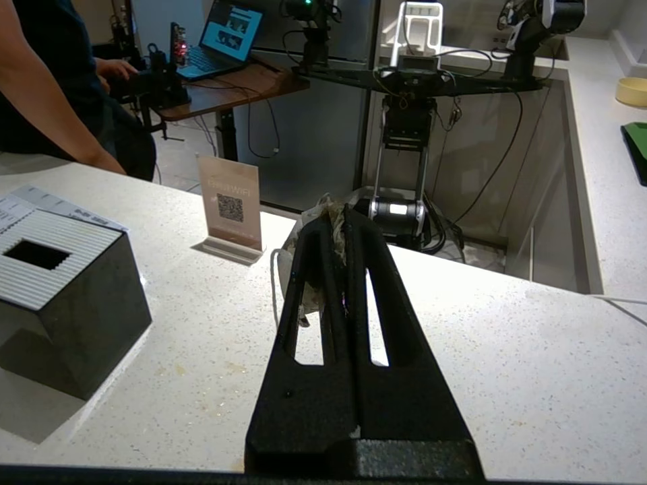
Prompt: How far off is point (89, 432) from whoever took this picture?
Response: 455 mm

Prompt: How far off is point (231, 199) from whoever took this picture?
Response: 647 mm

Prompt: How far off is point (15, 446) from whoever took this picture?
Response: 438 mm

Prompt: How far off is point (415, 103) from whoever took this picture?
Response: 1314 mm

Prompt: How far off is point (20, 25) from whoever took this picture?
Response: 768 mm

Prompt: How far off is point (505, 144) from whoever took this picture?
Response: 1521 mm

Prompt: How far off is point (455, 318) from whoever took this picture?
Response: 600 mm

